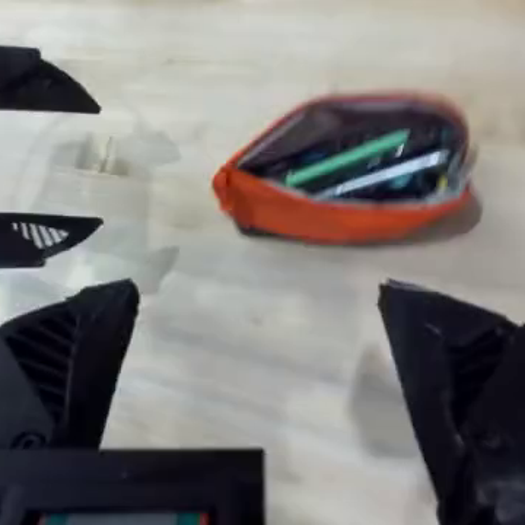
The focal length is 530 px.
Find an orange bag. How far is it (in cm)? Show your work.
Location: (270, 209)
Endpoints: (216, 173), (463, 165)
Size in the image = sqrt((463 - 216)**2 + (173 - 165)**2) = 247 px
Physical size ~ 21.1 cm
Distance = focal length * physical size / size in the image = 530 * 21.1 / 247 = 45.3 cm
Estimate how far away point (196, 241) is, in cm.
55.5
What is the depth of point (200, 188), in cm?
56.7
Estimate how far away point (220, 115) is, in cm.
58.0
